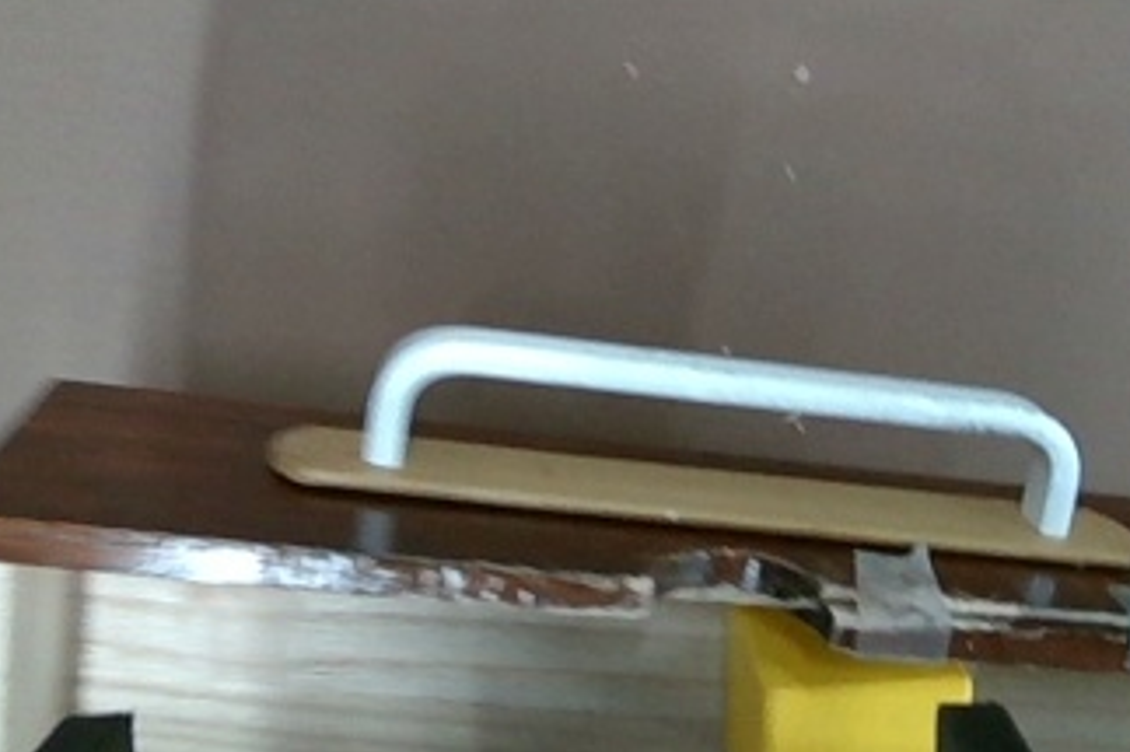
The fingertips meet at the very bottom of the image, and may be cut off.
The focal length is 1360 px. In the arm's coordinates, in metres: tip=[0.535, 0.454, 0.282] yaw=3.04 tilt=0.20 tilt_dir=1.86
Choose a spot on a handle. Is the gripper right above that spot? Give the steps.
Handle: at (439, 355)
Where the gripper would land: (519, 167)
Error right in the image ≈ -0.019 m
Error up in the image ≈ -0.005 m
Image right, in the arm's axes = (cos(yaw), sin(yaw)) = (cos(3.04), sin(3.04)) = (-0.995, 0.101)
Image up, in the arm's axes = (-sin(yaw), cos(yaw)) = (-0.101, -0.995)
Move = error right * image right + error up * image up = -0.019 * (-0.995, 0.101) + (-0.005) * (-0.101, -0.995) = (0.019, 0.003) m
New position = tip + move = (0.535, 0.454) + (0.019, 0.003) = (0.554, 0.457) m
Distance to move = sqrt(0.019^2 + 0.003^2) = 0.019 m
Lined up (within 0.02 m)? 0.019 < 0.02, so yes
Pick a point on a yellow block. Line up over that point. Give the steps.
Yellow block: at (827, 732)
Where the gripper would land: (519, 167)
Error right in the image ≈ 0.064 m
Error up in the image ≈ -0.090 m
Image right, in the arm's axes = (cos(yaw), sin(yaw)) = (cos(3.04), sin(3.04)) = (-0.995, 0.101)
Image up, in the arm's axes = (-sin(yaw), cos(yaw)) = (-0.101, -0.995)
Move = error right * image right + error up * image up = 0.064 * (-0.995, 0.101) + (-0.090) * (-0.101, -0.995) = (-0.055, 0.096) m
New position = tip + move = (0.535, 0.454) + (-0.055, 0.096) = (0.480, 0.550) m
Distance to move = sqrt((-0.055)^2 + 0.096^2) = 0.111 m
Lined up before moving (within 0.02 m)? 0.111 >= 0.02, so no
